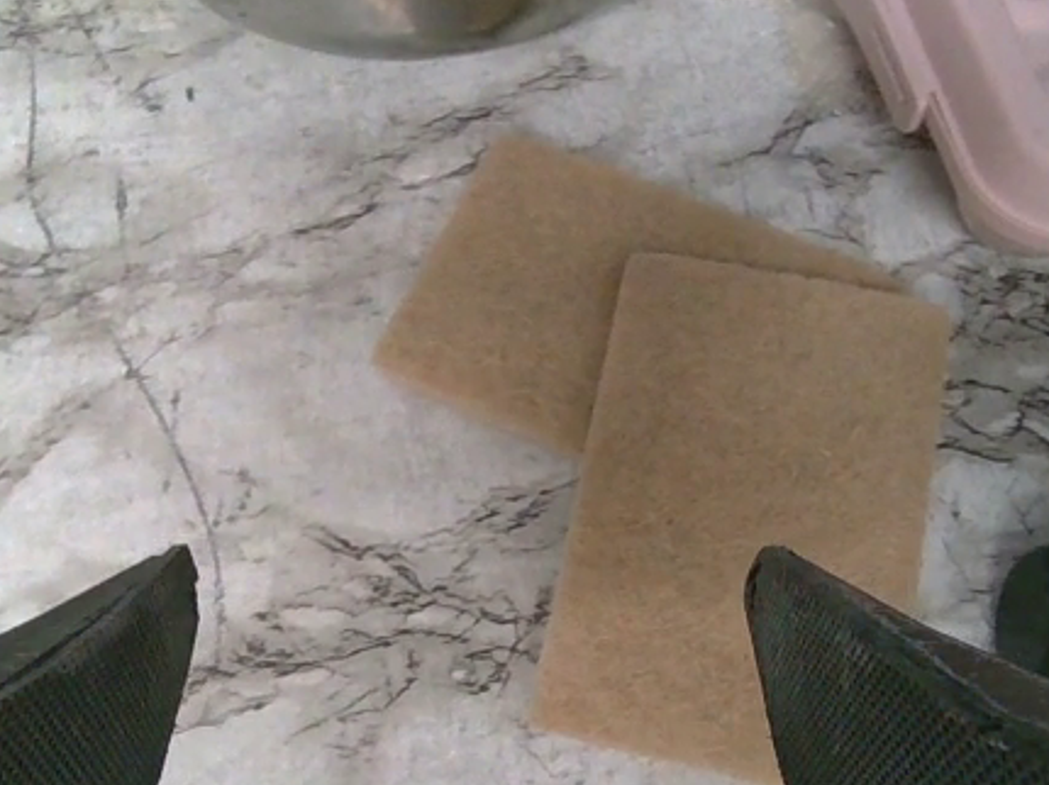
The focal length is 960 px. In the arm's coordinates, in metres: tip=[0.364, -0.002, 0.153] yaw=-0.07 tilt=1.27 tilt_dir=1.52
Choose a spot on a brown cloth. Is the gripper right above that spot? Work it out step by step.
Brown cloth: pixel (769, 403)
Where the gripper would land: (504, 708)
Gap right in the picture ≈ 0.080 m
Gap up in the picture ≈ 0.084 m
Picture right, in the arm's axes = (cos(yaw), sin(yaw)) = (cos(-0.07), sin(-0.07)) = (0.998, -0.070)
Picture up, in the arm's axes = (-sin(yaw), cos(yaw)) = (0.070, 0.998)
Move = gap right × picture right + gap up × picture up = 0.080 × (0.998, -0.070) + 0.084 × (0.070, 0.998) = (0.086, 0.078) m
Goal = tip + move = (0.364, -0.002) + (0.086, 0.078) = (0.450, 0.076) m
Distance to move = √(0.086² + 0.078²) = 0.116 m
Lined up (within 0.02 m)? 0.116 ≥ 0.02, so no
